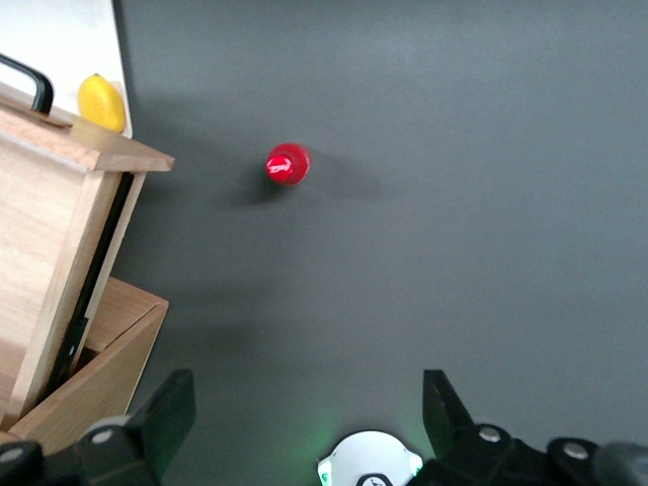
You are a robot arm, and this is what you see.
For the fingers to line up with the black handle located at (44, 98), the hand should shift 226 millimeters to the left.
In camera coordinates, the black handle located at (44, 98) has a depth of 318 millimeters.
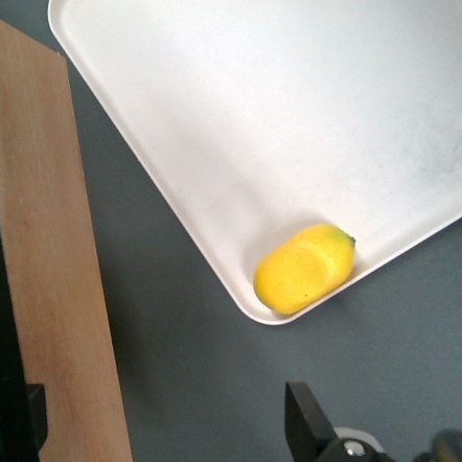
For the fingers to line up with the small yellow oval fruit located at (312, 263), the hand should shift 97 millimeters to the right.
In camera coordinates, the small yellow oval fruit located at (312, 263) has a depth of 287 millimeters.
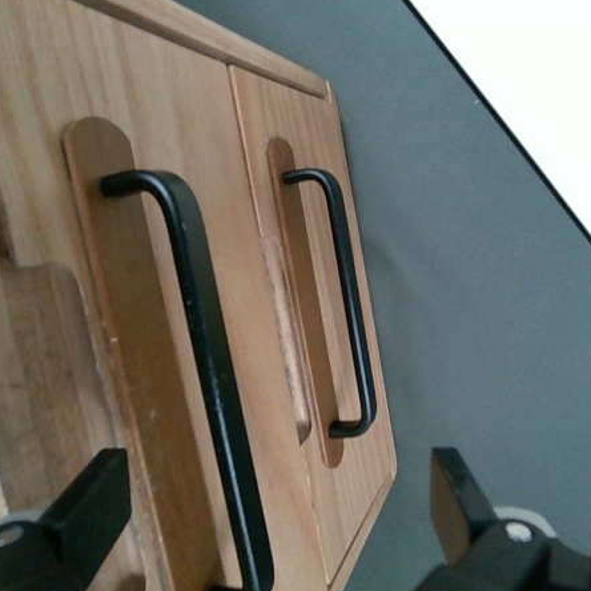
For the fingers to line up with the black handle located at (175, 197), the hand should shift 33 millimeters to the left.
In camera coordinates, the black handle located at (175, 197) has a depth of 166 millimeters.
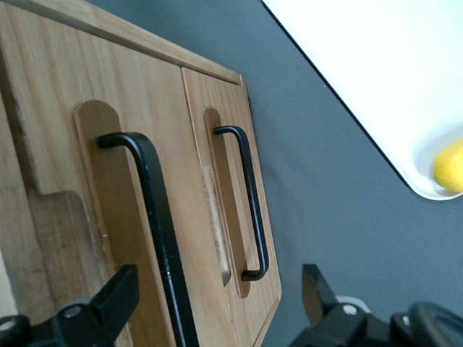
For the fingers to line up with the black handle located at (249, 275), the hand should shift 25 millimeters to the right.
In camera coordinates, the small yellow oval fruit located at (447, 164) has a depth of 290 millimeters.
